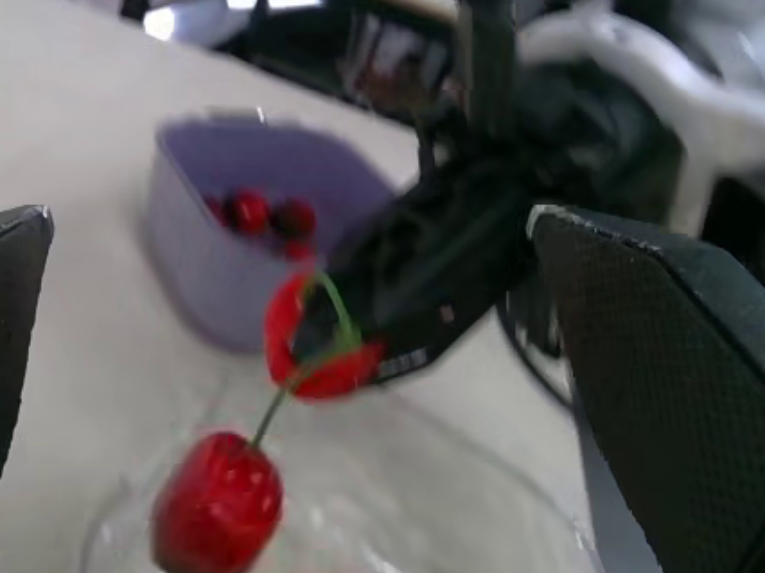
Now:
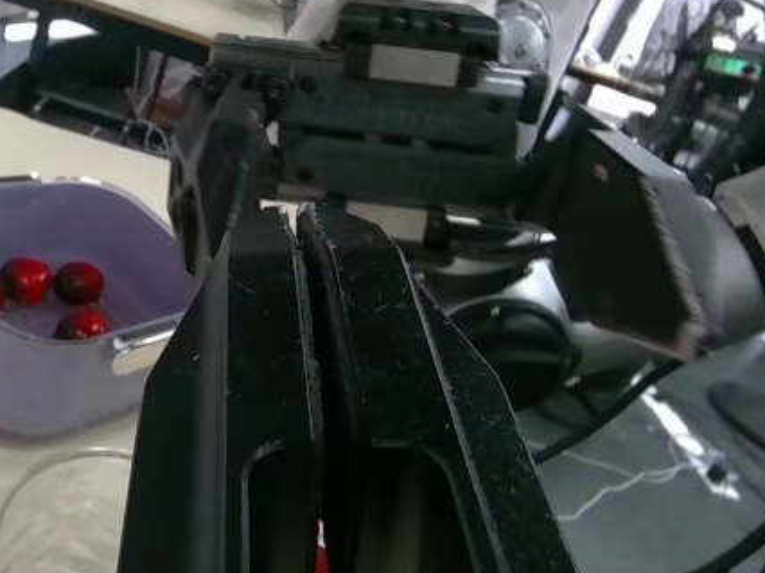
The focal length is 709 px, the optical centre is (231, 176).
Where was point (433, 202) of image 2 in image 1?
moved
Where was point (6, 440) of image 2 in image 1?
[217, 345]
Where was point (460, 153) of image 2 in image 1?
moved
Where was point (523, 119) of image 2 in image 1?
moved
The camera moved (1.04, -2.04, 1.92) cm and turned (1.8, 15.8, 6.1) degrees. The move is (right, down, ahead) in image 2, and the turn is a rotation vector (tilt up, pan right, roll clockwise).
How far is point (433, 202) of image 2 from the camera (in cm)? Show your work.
Match in image 1: it moved, so can't triangulate
Estimated depth ~ 15.8 cm
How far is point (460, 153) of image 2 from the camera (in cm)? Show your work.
Match in image 1: it moved, so can't triangulate
Estimated depth ~ 15.5 cm
